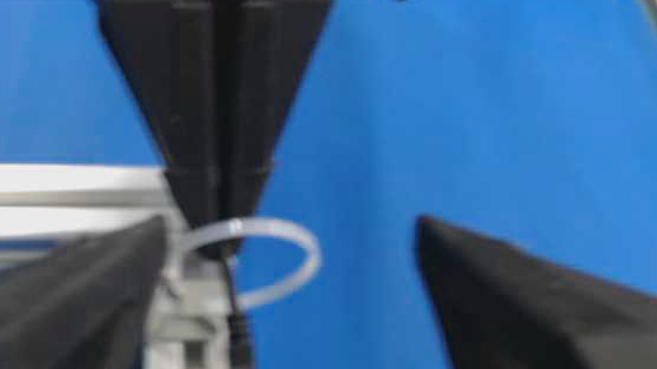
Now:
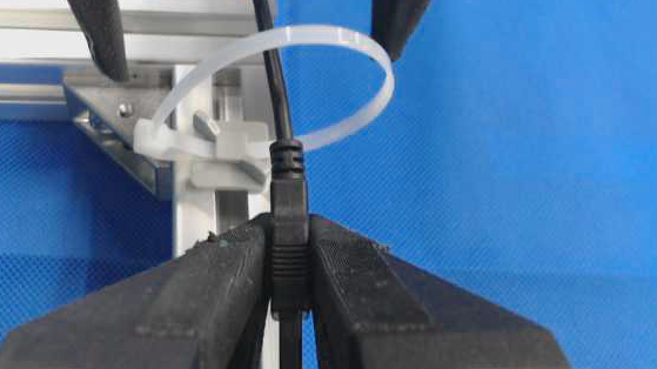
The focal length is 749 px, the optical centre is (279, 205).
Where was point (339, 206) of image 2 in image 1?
[288, 344]
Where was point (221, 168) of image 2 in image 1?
[187, 322]
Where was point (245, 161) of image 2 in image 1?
[205, 317]
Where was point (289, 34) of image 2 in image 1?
[235, 227]
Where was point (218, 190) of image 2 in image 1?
[184, 341]
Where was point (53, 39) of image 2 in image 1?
[49, 215]
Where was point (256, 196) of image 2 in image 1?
[215, 344]
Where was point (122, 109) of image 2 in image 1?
hidden
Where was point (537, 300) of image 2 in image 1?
out of view
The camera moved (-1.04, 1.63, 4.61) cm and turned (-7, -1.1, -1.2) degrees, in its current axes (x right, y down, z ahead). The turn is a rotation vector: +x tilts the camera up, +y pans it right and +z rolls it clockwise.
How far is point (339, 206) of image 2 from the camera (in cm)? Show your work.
Same point in image 1: (288, 344)
Lens distortion: small
With the camera's turn undone = (288, 344) rotated by (7, 1.1, 1.2) degrees = (300, 251)
Parallax in y = 251 − 206 = 45 px
Pixels from centre = 251 − 205 = 46 px
Depth = (focal length × move down − pixels from centre × move ahead) ÷ parallax = (749 × 1.63 − 46 × 4.61) ÷ 45 = (1220.87 − 212.06) ÷ 45 = 1008.81 ÷ 45 = 22.4 cm
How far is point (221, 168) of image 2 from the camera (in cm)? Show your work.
Same point in image 1: (187, 322)
Lens distortion: small
With the camera's turn undone = (187, 322) rotated by (7, 1.1, 1.2) degrees = (201, 228)
Parallax in y = 228 − 168 = 60 px
Pixels from centre = 228 − 205 = 23 px
Depth = (focal length × move down − pixels from centre × move ahead) ÷ parallax = (749 × 1.63 − 23 × 4.61) ÷ 60 = (1220.87 − 106.03) ÷ 60 = 1114.84 ÷ 60 = 18.6 cm
